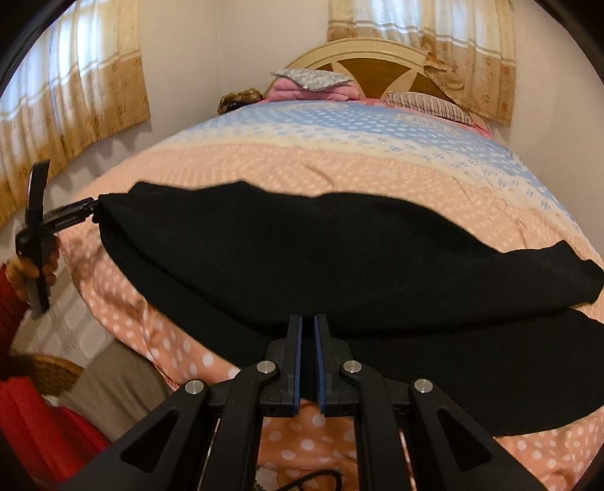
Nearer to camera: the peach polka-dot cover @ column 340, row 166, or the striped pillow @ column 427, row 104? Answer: The peach polka-dot cover
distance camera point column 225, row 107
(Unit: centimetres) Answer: 154.8 cm
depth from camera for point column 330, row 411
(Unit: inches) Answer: 2.6 in
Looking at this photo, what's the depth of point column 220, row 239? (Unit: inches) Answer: 7.6 in
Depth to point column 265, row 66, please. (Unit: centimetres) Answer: 147.5 cm
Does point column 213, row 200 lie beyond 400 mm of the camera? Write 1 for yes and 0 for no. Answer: 0
